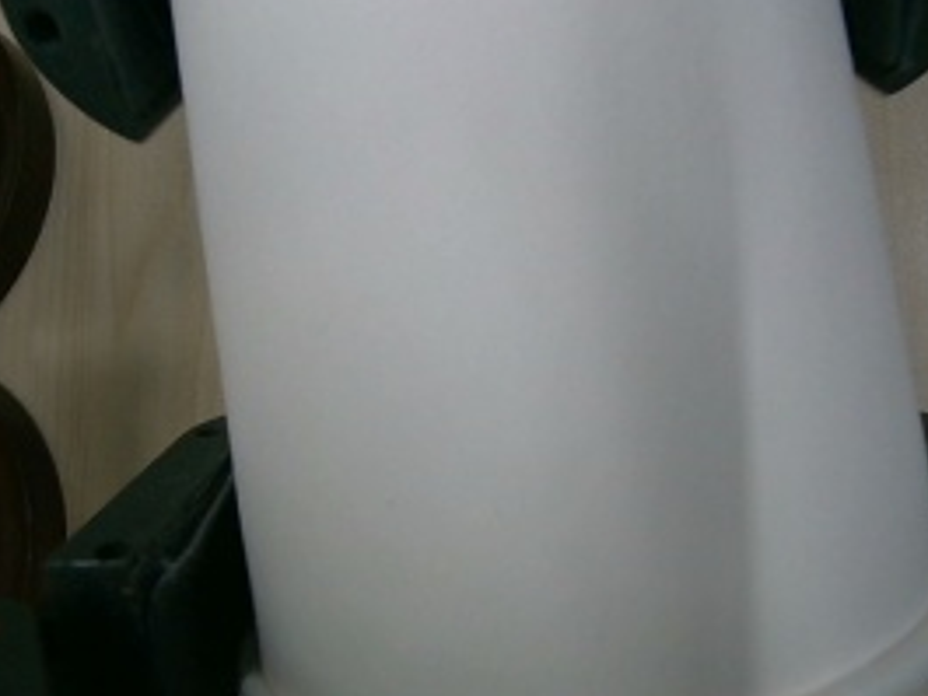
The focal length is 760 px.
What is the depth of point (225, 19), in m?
0.06
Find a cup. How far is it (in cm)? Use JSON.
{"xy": [541, 323], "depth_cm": 5.2}
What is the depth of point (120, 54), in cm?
8.2
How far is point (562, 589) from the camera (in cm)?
5.0
